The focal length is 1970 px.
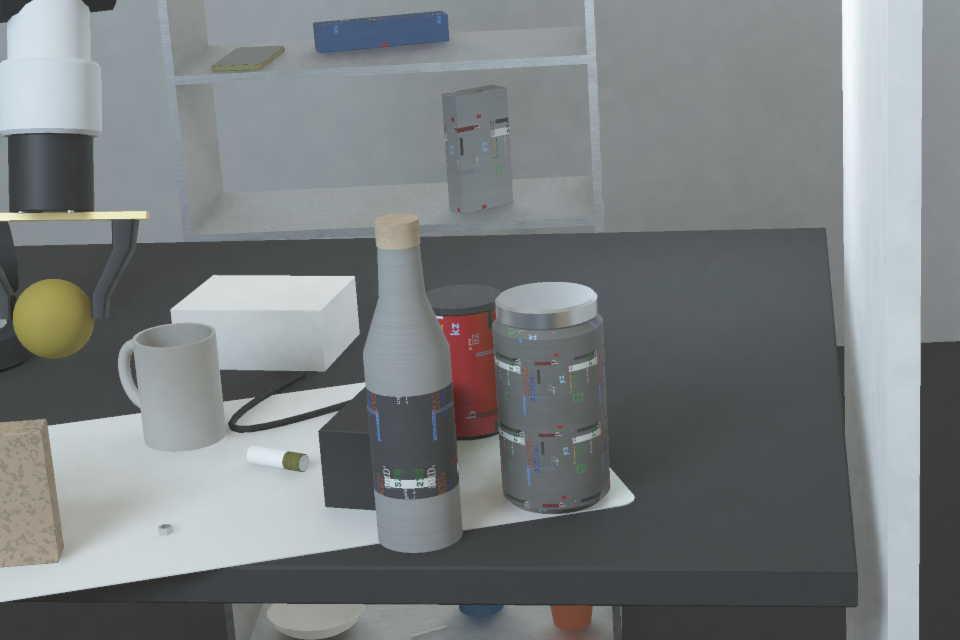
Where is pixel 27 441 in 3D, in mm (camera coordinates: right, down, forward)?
(-312, 84, 1357)

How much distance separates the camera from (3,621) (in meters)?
3.311

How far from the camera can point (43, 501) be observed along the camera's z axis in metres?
1.371

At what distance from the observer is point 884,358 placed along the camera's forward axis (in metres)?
1.285

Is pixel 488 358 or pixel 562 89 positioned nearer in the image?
pixel 488 358

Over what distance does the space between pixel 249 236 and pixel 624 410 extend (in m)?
1.334

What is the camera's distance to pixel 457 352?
1540 millimetres

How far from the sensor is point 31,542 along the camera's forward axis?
1.379 metres

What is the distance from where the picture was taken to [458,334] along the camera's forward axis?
5.037 ft

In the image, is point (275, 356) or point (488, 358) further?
point (275, 356)

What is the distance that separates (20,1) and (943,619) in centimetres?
215.1

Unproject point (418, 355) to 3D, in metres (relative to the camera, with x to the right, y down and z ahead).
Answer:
(-0.041, 0.024, 1.325)

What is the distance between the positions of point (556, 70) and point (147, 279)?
7.522ft

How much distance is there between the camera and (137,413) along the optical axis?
5.509 feet

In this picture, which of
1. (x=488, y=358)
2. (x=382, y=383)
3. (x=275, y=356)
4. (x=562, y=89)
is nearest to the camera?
(x=382, y=383)

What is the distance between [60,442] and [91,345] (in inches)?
10.43

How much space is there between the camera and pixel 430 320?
1334 mm
